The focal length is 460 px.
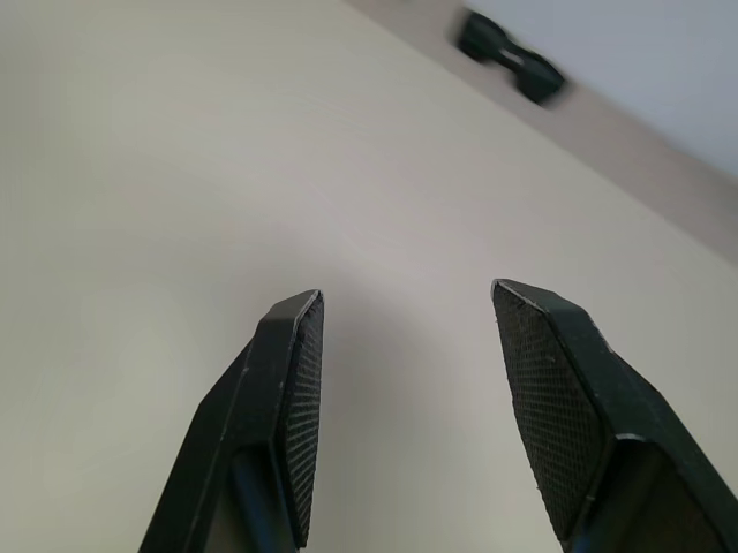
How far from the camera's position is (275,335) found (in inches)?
2.85

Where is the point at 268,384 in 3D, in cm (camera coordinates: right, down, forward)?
(-1.4, 1.6, 6.5)

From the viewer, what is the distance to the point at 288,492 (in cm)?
6.5

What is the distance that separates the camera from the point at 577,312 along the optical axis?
7.3 centimetres

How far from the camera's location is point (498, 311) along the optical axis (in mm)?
99

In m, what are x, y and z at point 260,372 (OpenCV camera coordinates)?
(-0.015, 0.014, 0.067)

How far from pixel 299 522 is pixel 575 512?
0.133ft

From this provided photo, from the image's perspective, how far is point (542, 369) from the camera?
7.3 cm

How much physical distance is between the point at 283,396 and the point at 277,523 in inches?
0.74

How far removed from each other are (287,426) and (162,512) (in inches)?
0.72

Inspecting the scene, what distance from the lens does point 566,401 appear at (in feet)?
0.21

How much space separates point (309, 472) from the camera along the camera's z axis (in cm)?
7.6

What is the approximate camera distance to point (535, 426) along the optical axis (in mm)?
76

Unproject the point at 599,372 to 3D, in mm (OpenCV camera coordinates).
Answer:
(33, 13, 63)

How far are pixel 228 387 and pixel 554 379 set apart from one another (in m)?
0.05

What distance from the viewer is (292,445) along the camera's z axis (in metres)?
0.07
